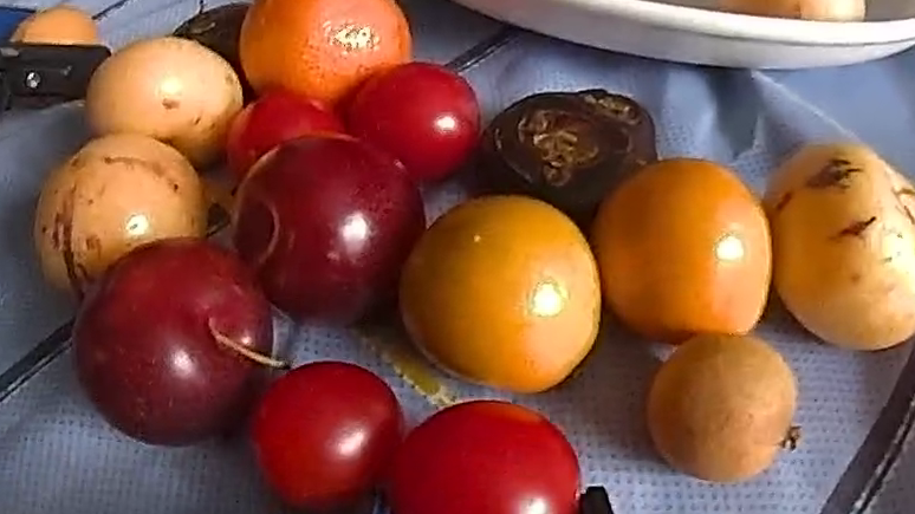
To keep the apple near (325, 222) from colliding with the orange near (503, 307), which sideways direction in the image should it not be moved, right or left? Return JSON.
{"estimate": "right"}
The apple is not as close as the orange near (503, 307) to which side edge of the photo, left or right? Return JSON.
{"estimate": "right"}
